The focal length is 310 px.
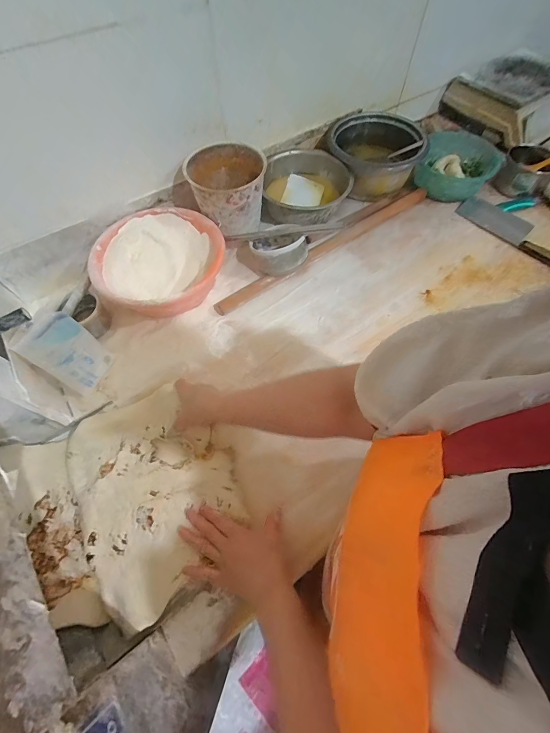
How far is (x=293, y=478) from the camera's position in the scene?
55.7 centimetres

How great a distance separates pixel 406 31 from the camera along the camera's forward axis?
0.732 meters

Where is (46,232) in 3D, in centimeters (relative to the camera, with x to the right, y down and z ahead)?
(-47.7, -28.0, 65.5)

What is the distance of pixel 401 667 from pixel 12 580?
32.5 centimetres

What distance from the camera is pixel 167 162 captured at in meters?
0.685

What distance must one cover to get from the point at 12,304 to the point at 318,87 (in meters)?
1.130

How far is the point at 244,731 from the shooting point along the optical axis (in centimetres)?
78.2

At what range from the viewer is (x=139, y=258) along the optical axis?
2.345 ft

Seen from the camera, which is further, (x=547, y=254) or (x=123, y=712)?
(x=547, y=254)

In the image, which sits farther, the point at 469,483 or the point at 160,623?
the point at 160,623

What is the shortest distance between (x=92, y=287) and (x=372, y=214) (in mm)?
714

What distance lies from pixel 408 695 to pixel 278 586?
0.786 ft

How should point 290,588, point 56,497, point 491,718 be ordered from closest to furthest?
point 491,718 < point 290,588 < point 56,497

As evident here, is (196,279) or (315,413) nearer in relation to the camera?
(315,413)

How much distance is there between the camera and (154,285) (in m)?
0.721

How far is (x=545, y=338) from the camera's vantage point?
0.200m

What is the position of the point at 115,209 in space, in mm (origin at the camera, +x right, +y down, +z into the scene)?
(-359, -353, 707)

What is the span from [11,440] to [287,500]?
475 millimetres

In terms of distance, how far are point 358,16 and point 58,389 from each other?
1051 mm

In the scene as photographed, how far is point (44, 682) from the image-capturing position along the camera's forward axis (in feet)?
0.821

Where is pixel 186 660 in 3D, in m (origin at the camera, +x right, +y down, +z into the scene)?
(-0.124, 0.413, 0.440)

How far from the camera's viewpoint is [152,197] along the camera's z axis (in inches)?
28.67

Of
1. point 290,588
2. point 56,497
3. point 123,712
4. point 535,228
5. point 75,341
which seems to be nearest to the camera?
point 123,712
